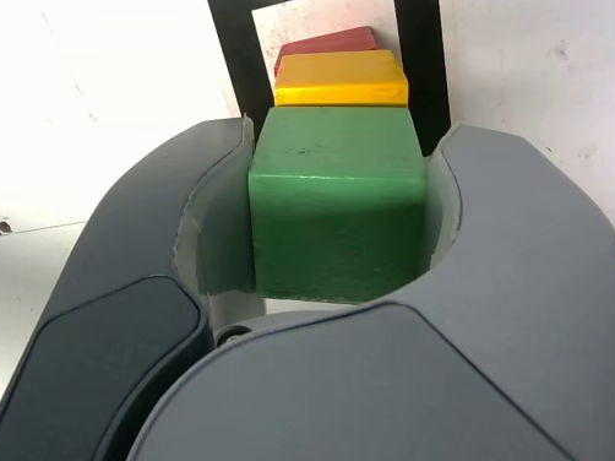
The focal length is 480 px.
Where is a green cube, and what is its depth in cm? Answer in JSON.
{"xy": [336, 178], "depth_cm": 10.4}
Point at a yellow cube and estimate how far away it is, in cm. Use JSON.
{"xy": [366, 77], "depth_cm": 14.2}
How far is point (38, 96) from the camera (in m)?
0.246
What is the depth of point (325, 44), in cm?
20.6
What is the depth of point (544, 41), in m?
0.204
